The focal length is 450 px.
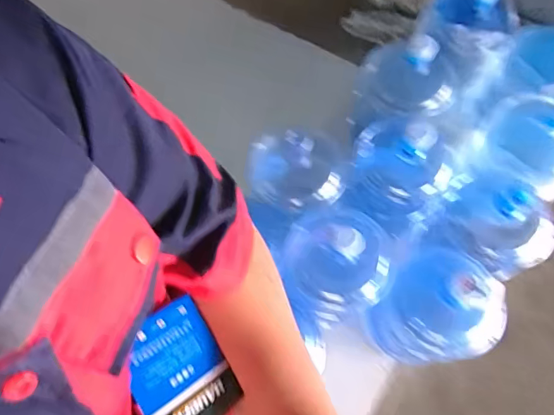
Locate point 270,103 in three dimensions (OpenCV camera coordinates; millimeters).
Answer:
(-31, -498, 2125)

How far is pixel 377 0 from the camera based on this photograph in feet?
6.047

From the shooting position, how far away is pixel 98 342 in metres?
0.217

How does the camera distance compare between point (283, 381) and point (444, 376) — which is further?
point (444, 376)

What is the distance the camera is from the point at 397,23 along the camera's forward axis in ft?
5.557

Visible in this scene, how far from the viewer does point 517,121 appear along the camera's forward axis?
122.5cm

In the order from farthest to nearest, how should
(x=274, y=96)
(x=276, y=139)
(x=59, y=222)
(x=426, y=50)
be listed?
(x=274, y=96), (x=276, y=139), (x=426, y=50), (x=59, y=222)

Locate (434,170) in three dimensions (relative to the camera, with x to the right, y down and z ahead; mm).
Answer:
(422, -99, 1227)

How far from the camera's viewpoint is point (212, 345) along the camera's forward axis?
1.092 feet

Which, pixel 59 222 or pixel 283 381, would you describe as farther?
pixel 283 381

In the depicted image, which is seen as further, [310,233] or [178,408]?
[310,233]

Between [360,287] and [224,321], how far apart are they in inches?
31.13

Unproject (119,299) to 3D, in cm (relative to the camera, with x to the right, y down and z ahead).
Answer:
(-8.0, 4.7, 22.4)

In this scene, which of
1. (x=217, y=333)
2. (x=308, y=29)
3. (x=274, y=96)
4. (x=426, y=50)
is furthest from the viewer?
(x=274, y=96)

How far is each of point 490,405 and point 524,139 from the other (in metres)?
0.732

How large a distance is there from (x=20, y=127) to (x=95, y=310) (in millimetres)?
93

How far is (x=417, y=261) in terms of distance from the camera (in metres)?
1.180

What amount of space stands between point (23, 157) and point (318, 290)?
943 millimetres

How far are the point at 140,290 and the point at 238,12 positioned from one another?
1896 millimetres

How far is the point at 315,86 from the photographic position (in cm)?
190.2

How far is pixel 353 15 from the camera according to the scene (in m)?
1.769

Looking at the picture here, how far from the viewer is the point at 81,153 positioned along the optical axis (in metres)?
0.195

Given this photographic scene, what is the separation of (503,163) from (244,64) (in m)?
1.257
